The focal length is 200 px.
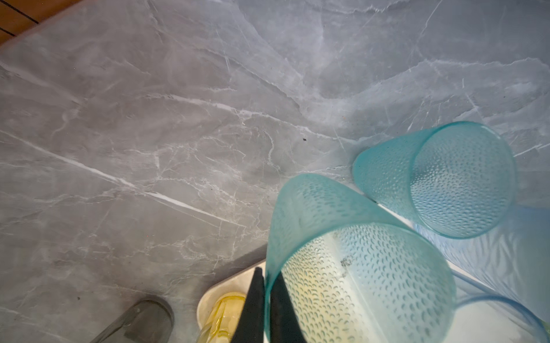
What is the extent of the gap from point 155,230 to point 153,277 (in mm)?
57

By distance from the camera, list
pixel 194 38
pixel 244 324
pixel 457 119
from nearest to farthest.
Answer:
pixel 244 324
pixel 194 38
pixel 457 119

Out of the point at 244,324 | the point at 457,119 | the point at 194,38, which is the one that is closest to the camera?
the point at 244,324

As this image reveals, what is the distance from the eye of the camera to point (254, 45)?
244mm

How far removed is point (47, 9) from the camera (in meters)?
0.238

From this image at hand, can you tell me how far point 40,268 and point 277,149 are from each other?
0.338 meters

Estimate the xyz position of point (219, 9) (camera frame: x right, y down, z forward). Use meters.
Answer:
(-0.070, -0.191, 0.240)

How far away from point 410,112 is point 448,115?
0.050 m

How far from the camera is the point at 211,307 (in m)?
0.250

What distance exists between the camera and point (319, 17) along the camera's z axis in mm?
246

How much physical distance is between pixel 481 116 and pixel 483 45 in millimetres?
84

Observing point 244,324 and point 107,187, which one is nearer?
point 244,324

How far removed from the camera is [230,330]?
0.638ft

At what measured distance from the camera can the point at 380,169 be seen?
0.593ft

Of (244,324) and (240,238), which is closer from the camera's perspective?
(244,324)

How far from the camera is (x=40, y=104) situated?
234 millimetres

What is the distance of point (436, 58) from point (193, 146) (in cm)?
32.8

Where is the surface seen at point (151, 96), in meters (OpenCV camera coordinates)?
(-0.156, -0.089, 0.241)

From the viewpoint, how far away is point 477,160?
149mm

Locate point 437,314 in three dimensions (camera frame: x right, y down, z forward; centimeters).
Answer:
(7.0, 5.8, 8.9)

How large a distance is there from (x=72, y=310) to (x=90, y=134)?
21.5 cm

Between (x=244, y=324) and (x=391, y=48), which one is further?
(x=391, y=48)

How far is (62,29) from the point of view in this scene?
9.11 inches
